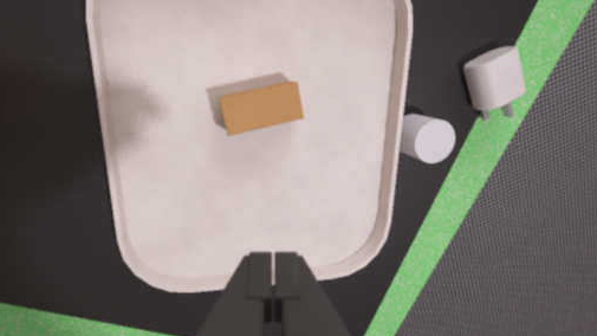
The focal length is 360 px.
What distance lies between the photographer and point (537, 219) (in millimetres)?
1545

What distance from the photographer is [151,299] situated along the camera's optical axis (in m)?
0.347

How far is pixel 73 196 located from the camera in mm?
306

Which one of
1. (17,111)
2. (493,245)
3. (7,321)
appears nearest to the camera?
(17,111)

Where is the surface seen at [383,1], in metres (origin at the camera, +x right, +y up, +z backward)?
(0.074, 0.145, -0.323)

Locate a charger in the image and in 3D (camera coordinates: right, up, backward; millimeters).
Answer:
[495, 81], at (178, 78, -335)

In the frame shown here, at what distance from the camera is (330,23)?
1.041ft

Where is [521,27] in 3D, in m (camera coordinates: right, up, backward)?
(0.217, 0.136, -0.364)

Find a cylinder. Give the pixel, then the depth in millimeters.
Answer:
(426,137), 323 millimeters

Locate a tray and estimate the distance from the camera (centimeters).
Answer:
(258, 176), 33.7 centimeters

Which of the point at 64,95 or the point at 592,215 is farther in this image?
the point at 592,215

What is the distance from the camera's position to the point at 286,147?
336 mm

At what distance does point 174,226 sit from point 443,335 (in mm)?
1644

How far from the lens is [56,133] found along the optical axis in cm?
29.0

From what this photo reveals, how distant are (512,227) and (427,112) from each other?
1.425m

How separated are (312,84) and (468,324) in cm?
169.1

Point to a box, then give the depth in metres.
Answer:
(261, 108), 0.289 metres

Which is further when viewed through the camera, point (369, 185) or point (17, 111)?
point (369, 185)

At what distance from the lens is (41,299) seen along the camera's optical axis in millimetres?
322

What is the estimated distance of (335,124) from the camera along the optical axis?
0.342 m

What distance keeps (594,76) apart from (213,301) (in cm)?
167.1
